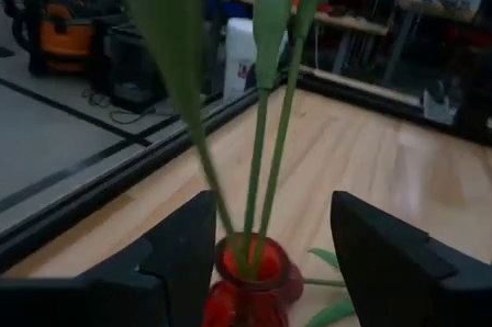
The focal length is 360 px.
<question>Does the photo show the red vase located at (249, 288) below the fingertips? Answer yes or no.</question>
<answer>Yes.</answer>
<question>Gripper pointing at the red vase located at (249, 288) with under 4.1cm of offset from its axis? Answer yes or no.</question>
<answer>No.</answer>
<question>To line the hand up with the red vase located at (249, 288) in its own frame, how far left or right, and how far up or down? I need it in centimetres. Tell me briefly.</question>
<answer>It's 0.8cm to the left and 6.8cm down.</answer>
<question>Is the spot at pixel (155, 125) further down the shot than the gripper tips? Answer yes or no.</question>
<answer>No.</answer>
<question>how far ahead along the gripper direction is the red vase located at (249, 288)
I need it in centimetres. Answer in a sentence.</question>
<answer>Ignoring sideways offset, the red vase located at (249, 288) is ahead of the fingertips along the gripper's axis by 4.3cm.</answer>
